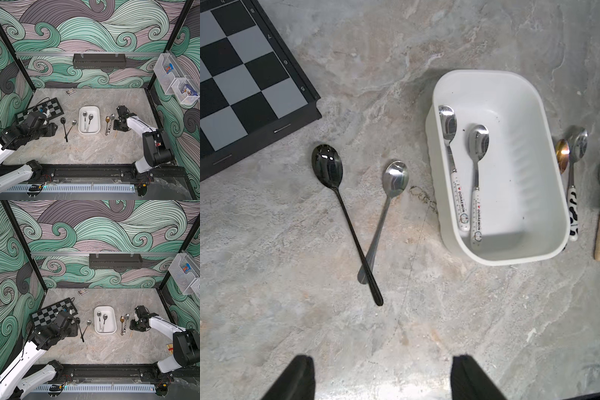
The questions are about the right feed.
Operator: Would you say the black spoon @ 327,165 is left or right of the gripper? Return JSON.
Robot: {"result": "left"}
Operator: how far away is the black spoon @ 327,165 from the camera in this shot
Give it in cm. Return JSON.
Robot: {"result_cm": 32.6}
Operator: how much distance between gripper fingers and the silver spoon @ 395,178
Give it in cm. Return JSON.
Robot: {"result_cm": 26.5}
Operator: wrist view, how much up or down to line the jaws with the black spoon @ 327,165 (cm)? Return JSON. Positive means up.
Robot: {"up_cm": 0.3}
